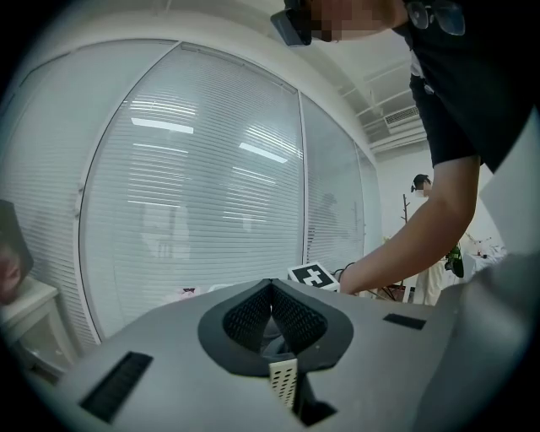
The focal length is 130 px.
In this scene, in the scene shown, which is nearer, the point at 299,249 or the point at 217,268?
the point at 217,268

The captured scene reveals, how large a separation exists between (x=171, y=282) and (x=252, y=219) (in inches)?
17.36

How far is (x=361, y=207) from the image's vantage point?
133.0 cm

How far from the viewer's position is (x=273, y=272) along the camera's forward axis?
25.35 inches

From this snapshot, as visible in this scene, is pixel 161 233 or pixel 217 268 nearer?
pixel 161 233

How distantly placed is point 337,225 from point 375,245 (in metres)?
1.253

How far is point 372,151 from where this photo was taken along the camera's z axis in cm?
198.5

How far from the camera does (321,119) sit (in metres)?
1.031

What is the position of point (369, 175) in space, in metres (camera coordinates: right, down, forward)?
(1.587, -0.674, 1.676)

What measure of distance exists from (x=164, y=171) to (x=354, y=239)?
1.571 m

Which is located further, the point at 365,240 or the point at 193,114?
the point at 365,240

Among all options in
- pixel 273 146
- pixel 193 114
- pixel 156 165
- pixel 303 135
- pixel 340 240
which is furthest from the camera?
pixel 340 240

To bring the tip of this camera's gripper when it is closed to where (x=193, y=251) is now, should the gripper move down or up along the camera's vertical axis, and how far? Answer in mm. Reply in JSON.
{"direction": "down", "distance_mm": 85}

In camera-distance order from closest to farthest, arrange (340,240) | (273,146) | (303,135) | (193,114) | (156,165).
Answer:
1. (156,165)
2. (193,114)
3. (273,146)
4. (303,135)
5. (340,240)

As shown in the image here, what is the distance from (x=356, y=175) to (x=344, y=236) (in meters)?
0.831

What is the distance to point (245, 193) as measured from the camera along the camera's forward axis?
583 millimetres

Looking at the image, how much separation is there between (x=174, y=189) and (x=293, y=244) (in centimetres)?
64.6

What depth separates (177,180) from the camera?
16.92 inches

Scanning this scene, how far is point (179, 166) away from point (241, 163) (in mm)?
279

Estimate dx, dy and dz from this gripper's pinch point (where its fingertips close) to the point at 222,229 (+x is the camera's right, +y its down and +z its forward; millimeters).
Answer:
(-213, 1, 411)

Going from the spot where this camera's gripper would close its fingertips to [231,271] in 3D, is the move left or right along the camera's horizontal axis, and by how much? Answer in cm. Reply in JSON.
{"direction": "left", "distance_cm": 18.1}

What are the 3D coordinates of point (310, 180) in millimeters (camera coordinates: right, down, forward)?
(268, -252, 823)

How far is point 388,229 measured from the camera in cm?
182.4

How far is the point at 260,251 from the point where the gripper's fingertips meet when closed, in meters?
0.517

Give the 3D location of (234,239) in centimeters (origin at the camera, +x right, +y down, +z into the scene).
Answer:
(-15.7, 9.8, 54.8)

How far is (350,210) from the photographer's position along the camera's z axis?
114.9 centimetres

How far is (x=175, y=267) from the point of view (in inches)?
16.23
